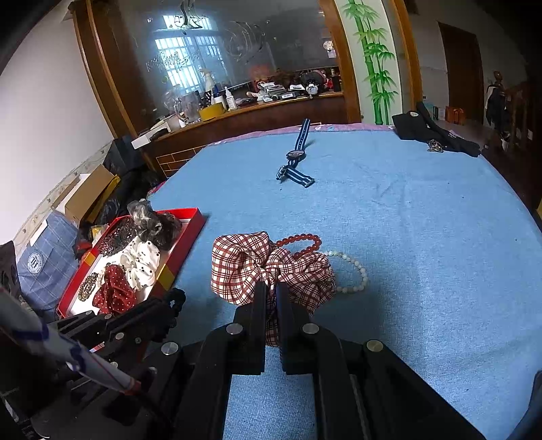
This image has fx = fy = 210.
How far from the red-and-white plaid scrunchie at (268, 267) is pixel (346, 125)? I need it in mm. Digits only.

553

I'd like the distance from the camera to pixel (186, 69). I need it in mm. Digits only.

784

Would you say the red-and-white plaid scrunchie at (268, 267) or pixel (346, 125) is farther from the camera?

pixel (346, 125)

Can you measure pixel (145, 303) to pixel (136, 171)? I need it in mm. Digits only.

1268

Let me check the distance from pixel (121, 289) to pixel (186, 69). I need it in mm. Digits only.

1127

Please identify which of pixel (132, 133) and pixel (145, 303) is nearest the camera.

pixel (145, 303)

